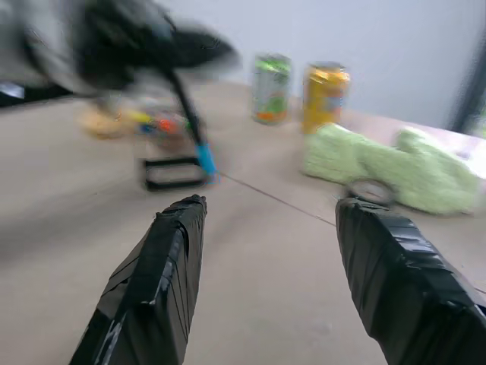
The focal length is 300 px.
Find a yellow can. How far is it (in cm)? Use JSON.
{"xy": [328, 79], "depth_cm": 39.9}
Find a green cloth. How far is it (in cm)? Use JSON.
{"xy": [430, 180], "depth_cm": 28.7}
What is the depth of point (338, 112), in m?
0.416
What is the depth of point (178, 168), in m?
0.348
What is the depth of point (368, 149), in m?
0.326
